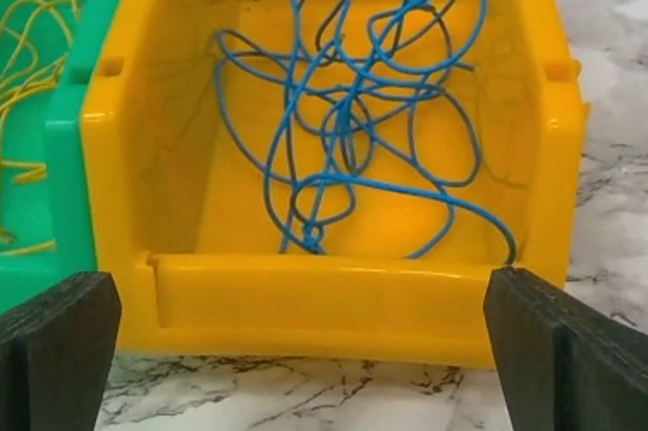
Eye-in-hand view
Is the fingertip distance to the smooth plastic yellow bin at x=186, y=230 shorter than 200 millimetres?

Yes.

